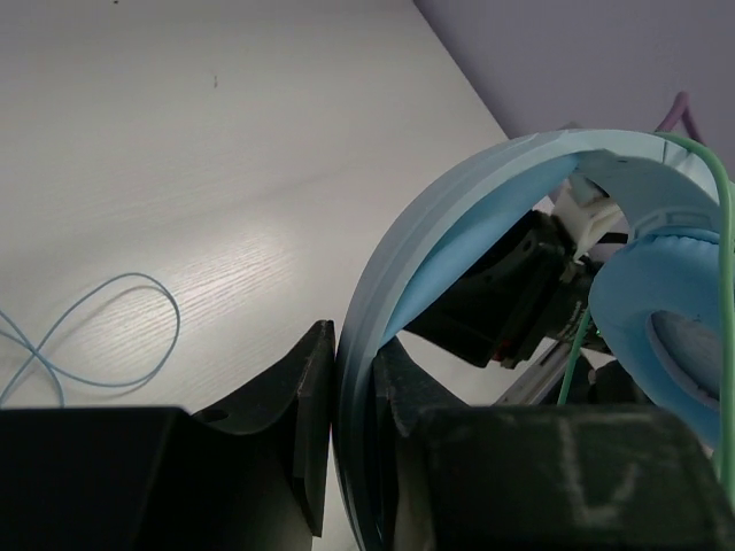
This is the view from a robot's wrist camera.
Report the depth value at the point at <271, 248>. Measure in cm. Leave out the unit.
48.8
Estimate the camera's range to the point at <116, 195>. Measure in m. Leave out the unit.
0.430
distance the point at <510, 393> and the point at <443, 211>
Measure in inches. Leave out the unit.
20.0
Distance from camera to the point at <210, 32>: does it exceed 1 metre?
no
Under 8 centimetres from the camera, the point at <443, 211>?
no
